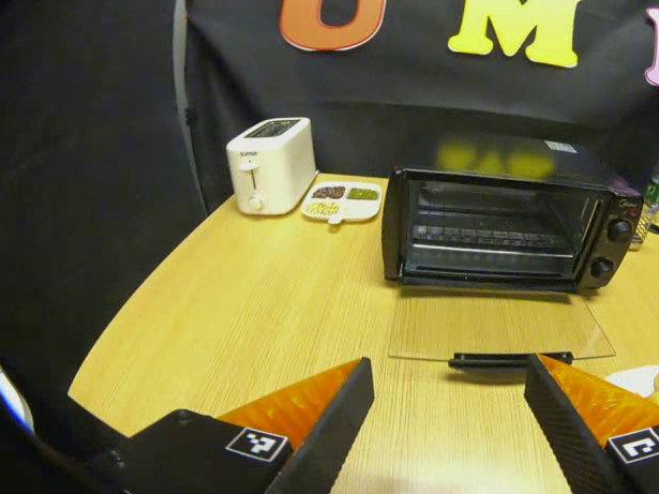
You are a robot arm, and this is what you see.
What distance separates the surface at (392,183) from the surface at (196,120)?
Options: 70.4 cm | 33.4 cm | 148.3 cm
70.4 cm
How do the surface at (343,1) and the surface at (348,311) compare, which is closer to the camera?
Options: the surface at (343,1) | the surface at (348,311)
the surface at (348,311)
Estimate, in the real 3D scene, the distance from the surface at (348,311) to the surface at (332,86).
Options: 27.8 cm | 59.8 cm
59.8 cm
